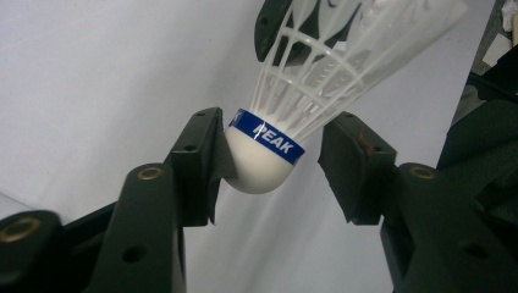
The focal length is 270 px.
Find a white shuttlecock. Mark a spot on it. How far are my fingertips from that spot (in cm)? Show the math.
Where the fingertips would meet: pixel (271, 135), depth: about 10.8 cm
White shuttlecock: pixel (307, 92), depth: about 7.6 cm
Ahead = object depth - fingertip depth = 7.6 - 10.8 = -3.2 cm
Right of the fingertips: about 0.9 cm
Down from the fingertips: about -1.1 cm
Straight-line distance = sqrt(ahead^2 + right^2 + down^2) = sqrt((-3.2)^2 + 0.9^2 + (-1.1)^2) = 3.5 cm
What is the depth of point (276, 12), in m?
0.078
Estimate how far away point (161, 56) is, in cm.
16.2
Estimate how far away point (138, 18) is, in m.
0.165
